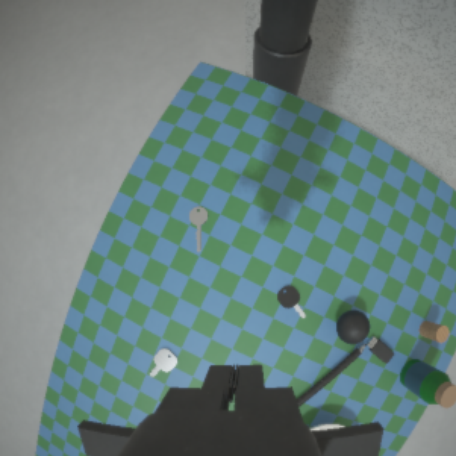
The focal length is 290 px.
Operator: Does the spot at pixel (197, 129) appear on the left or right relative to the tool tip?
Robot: Easy: left.
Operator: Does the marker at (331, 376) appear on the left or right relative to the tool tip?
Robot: Easy: right.
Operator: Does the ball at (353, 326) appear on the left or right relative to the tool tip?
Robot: Easy: right.
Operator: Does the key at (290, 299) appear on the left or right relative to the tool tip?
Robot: Easy: right.
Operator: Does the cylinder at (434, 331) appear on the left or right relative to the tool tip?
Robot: Easy: right.
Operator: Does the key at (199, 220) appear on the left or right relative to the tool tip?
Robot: Easy: left.
